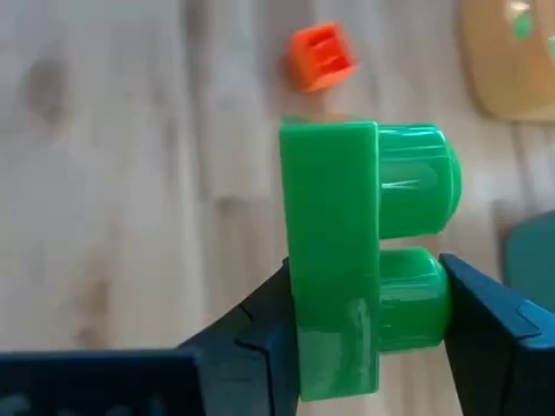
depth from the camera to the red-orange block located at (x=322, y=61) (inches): 9
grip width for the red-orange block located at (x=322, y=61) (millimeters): 38
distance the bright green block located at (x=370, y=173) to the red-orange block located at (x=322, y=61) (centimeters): 18
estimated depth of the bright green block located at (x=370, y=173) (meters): 0.07
